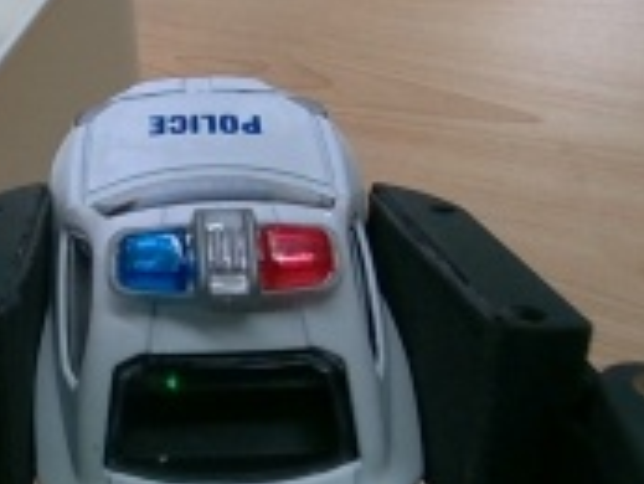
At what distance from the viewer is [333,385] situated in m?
0.074

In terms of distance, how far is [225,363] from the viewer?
7.2cm

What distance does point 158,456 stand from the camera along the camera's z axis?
7.0 centimetres

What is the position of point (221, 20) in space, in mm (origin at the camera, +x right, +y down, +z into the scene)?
(-41, -91, 328)

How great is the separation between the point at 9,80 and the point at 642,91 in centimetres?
21.9

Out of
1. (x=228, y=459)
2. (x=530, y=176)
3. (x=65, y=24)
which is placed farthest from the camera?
(x=530, y=176)

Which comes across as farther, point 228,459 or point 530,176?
point 530,176

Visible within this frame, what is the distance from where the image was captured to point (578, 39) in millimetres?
322

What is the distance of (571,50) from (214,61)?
0.428 feet

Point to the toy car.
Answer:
[214,318]

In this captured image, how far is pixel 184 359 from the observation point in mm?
71

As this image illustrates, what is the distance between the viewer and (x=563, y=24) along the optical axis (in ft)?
1.071

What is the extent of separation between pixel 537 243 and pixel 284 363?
205 millimetres

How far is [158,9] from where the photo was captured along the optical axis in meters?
0.332

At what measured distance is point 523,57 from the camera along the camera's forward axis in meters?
0.315

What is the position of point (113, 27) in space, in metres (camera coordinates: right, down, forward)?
(-0.064, -0.066, 0.240)
